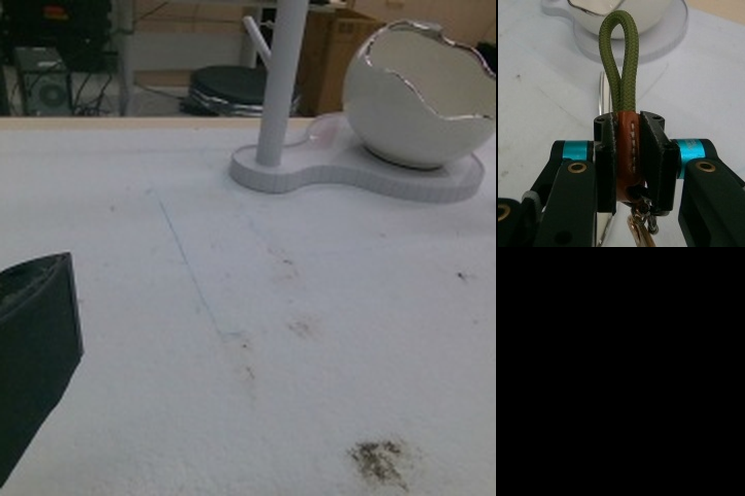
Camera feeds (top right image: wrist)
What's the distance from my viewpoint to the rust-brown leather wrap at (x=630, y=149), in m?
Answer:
0.097 m.
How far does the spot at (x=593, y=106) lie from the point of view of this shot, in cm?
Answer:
27.1 cm.
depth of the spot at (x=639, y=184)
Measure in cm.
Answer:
9.5 cm.
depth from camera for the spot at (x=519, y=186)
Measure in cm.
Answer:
23.1 cm.
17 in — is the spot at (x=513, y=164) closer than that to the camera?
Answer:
Yes.
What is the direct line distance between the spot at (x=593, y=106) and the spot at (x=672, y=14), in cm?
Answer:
17.5 cm.
